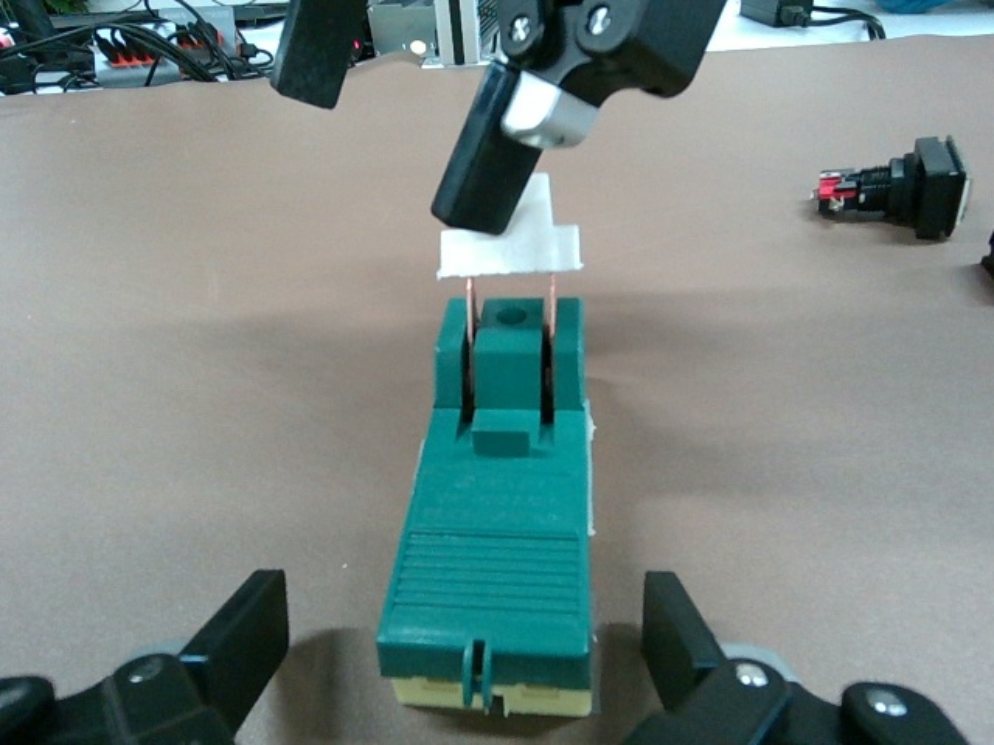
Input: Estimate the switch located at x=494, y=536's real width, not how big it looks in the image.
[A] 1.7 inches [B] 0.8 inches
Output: A
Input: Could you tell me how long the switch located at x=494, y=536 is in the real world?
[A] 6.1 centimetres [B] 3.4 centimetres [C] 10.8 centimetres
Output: C
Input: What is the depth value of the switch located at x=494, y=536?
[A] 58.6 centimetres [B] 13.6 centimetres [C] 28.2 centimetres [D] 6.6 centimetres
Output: B
